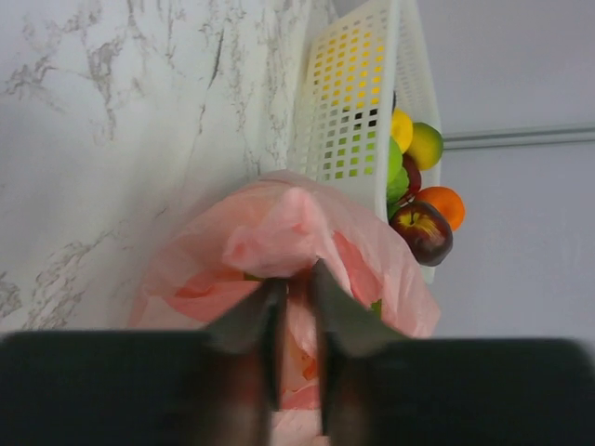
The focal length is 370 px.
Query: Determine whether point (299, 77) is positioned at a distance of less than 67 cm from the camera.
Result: yes
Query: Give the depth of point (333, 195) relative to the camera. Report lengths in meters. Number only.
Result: 0.229
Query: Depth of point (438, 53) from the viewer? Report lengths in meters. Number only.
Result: 0.538
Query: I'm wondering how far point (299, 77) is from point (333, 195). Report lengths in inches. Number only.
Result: 7.8
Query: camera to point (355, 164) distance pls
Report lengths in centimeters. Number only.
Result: 29.6
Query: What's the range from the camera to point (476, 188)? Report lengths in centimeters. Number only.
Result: 71.8
